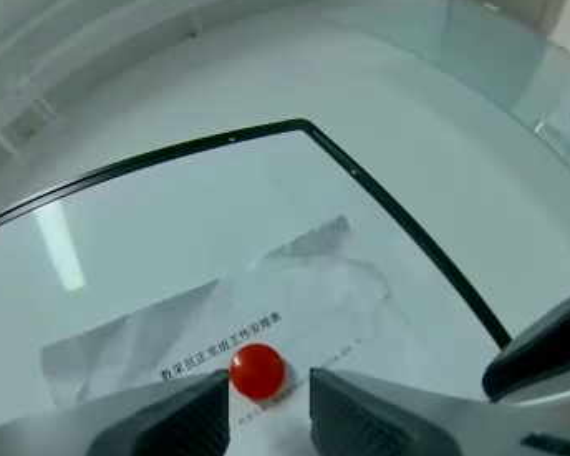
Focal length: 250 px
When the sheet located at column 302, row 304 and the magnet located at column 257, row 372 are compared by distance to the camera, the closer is the magnet.
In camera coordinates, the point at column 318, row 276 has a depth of 17.0 cm.
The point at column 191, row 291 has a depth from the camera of 14.7 cm.
